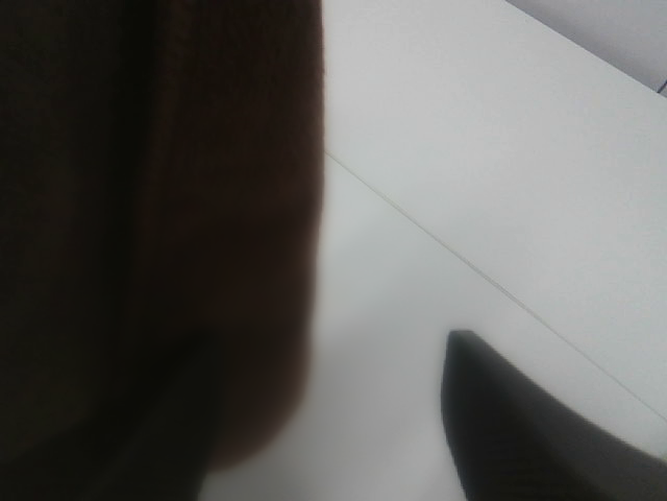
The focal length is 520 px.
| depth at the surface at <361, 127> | 43.9 cm |
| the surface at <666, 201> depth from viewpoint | 48.8 cm |
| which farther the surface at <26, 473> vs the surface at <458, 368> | the surface at <458, 368> |
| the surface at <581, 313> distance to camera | 38.4 cm |
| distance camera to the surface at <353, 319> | 33.3 cm |
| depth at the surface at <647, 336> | 38.7 cm |
